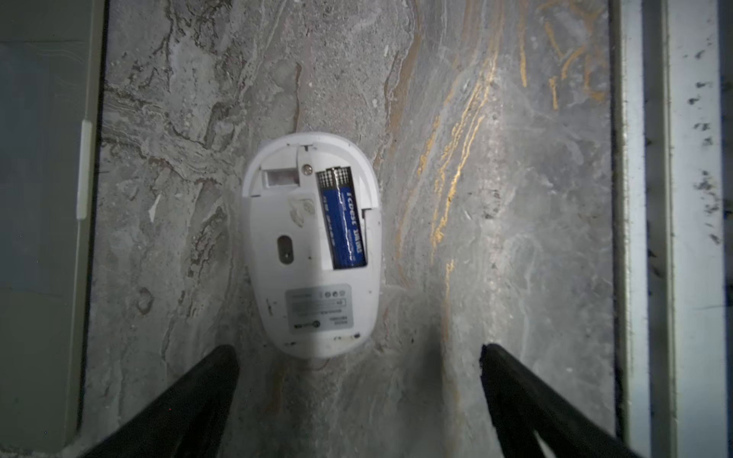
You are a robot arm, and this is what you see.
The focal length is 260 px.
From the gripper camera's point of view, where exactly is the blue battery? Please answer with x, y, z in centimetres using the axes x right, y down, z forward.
(-0.8, 0.1, 10.9)
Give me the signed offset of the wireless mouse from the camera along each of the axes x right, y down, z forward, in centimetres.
(-2.3, 2.0, 11.1)
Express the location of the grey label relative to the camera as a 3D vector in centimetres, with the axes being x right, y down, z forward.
(-1.8, 3.8, 11.4)
